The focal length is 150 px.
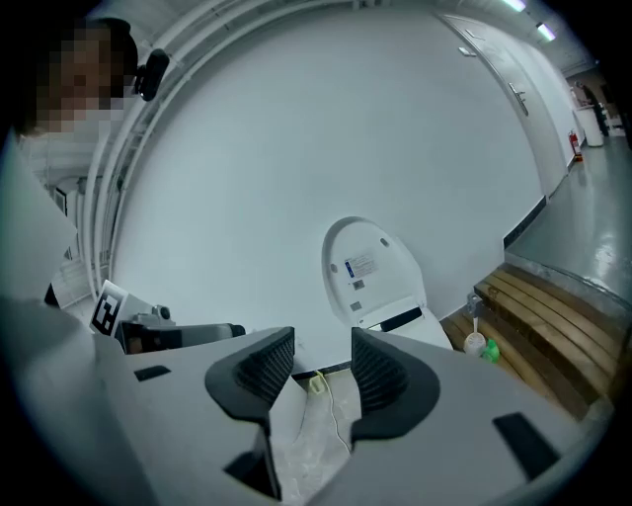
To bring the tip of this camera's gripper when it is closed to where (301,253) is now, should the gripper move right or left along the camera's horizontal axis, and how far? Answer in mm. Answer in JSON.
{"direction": "left", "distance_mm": 84}

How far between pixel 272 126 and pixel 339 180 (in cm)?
49.4

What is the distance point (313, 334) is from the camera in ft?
3.052

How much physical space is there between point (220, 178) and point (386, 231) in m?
0.986

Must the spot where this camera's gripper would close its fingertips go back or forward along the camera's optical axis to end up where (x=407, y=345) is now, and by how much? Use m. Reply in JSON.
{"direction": "back", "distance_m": 0.038}

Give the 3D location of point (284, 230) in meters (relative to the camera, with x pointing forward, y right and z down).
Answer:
(0.782, -0.180, -0.128)

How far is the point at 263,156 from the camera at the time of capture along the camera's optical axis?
0.705 metres

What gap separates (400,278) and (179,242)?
1513 millimetres

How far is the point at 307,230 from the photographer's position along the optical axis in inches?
30.13

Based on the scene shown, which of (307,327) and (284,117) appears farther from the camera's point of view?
(307,327)

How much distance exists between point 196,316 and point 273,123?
1.612m

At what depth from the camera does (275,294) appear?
2.888ft

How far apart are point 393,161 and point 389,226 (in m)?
0.336

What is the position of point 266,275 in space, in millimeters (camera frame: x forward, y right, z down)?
(858, -313, 122)

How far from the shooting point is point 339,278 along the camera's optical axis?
0.731 metres

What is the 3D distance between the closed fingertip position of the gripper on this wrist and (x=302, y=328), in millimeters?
932

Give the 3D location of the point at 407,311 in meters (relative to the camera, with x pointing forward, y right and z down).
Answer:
(0.606, 0.409, 0.263)

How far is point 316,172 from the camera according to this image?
0.696 metres

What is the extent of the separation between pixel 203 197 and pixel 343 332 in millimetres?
1273

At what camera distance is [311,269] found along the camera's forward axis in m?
0.810

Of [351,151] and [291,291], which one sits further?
[291,291]

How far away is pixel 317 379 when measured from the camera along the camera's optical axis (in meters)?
1.014

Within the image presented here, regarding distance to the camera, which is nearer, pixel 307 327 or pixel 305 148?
pixel 305 148

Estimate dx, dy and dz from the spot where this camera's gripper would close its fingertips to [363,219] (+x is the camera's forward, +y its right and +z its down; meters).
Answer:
(0.561, 0.217, -0.215)

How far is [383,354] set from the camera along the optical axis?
0.217ft
